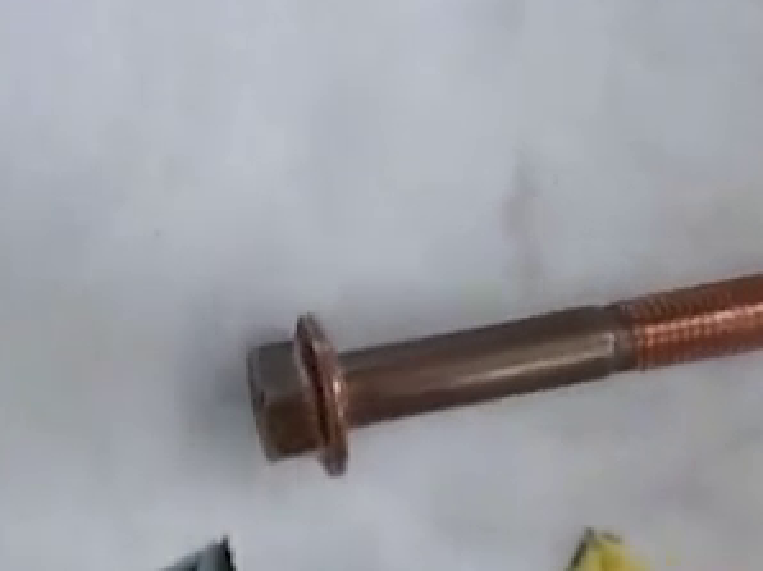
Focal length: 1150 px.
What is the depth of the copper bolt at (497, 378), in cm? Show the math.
Physical size ≈ 6.6 cm
Endpoints: (252, 402), (739, 355)
Apparent size = √((739 - 252)² + (402 - 355)²) = 489 px
Depth = focal length · physical size / apparent size = 1150 · 6.6 / 489 = 15.5 cm
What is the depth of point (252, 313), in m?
0.155
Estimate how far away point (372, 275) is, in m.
0.155
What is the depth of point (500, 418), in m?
0.158
